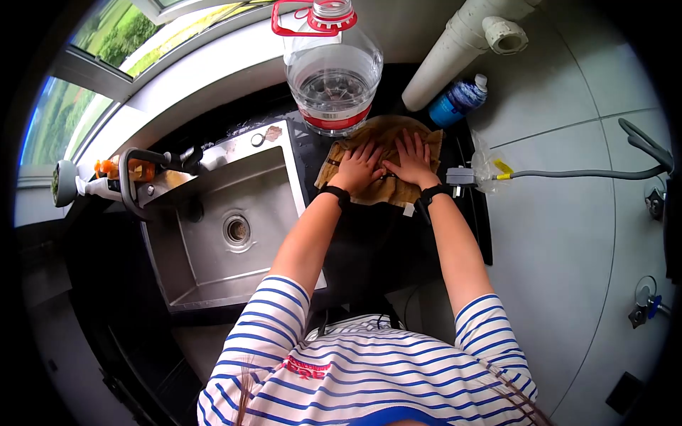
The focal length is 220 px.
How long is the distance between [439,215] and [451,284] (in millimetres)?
134

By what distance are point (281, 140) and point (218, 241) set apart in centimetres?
45.6

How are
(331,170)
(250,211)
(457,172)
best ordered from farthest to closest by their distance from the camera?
(250,211) → (331,170) → (457,172)

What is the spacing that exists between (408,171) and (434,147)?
121 millimetres

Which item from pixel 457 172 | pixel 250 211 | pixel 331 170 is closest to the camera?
pixel 457 172

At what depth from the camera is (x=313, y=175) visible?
0.52 metres

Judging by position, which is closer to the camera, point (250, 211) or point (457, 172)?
point (457, 172)

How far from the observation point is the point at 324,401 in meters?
0.15

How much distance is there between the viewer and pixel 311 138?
513 millimetres

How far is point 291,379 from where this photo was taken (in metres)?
0.17

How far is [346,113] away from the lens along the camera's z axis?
0.36 m

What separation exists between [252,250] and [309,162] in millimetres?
398

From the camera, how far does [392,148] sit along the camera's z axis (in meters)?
0.51

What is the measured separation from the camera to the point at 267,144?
19.84 inches

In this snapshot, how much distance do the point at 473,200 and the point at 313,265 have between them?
479 millimetres

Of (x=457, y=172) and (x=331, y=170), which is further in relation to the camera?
(x=331, y=170)

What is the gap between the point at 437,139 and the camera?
0.50 m

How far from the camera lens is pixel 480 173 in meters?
0.29

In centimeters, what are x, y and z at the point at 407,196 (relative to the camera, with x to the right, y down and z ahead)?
(14.9, -8.0, 53.7)

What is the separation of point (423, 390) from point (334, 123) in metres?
0.45

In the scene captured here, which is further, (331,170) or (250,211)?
(250,211)

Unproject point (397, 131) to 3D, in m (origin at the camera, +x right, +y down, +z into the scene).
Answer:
(0.126, -0.247, 0.508)

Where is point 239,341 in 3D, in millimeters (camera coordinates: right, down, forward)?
(-116, 120, 189)
